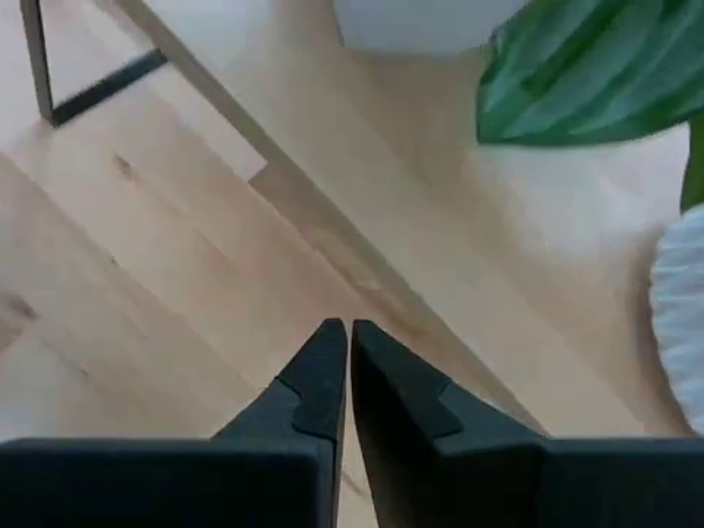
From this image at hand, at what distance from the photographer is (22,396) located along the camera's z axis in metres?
0.22

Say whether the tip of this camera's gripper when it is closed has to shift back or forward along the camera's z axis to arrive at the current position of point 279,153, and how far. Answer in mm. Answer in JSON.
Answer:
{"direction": "forward", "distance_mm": 42}

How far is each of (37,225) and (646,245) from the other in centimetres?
29.5

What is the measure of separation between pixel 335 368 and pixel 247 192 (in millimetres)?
238

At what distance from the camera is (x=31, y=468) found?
0.105ft

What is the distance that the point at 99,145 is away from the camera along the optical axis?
0.867 feet

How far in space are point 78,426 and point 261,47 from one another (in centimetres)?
19.6

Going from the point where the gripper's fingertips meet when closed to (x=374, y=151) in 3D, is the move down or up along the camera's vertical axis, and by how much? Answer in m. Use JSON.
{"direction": "up", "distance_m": 0.057}

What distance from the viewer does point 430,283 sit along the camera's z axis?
0.16 metres

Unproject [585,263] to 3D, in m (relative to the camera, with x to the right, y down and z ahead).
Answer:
(0.093, 0.000, 0.197)

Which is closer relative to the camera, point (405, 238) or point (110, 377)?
point (405, 238)

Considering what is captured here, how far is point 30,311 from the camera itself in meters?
0.23

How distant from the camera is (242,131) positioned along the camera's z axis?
154mm

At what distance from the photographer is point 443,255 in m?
0.17

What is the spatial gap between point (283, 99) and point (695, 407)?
0.19 meters

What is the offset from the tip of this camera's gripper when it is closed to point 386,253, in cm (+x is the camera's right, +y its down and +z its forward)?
(0.9, -2.2, 4.8)

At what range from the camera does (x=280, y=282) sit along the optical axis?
0.962 ft

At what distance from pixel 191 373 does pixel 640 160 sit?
0.815ft

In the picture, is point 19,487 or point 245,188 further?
point 245,188

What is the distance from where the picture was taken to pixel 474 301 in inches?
6.61

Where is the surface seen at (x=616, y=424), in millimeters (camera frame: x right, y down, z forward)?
(96, 59, 181)

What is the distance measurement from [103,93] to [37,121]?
41mm

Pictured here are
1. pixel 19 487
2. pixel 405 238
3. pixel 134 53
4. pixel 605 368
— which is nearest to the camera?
pixel 19 487

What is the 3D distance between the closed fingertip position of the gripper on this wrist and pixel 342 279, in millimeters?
204

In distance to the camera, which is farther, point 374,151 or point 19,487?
point 374,151

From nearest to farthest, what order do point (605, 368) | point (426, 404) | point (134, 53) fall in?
point (426, 404) → point (605, 368) → point (134, 53)

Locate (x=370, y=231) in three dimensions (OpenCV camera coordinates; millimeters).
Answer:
(6, -11, 157)
